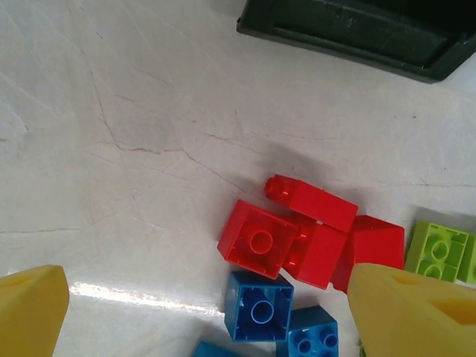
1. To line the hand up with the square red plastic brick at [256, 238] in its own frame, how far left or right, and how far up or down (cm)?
right by 2.8 cm / down by 4.5 cm
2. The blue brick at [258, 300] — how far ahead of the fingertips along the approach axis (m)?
0.056 m
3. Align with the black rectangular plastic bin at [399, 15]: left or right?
right
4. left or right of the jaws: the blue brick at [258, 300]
right
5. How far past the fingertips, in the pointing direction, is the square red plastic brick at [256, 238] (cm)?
7.3 cm
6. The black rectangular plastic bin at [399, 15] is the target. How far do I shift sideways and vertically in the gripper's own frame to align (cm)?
right by 9.3 cm / up by 6.6 cm
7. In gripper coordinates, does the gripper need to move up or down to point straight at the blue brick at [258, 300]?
down
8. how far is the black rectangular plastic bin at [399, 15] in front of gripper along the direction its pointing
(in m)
0.102 m
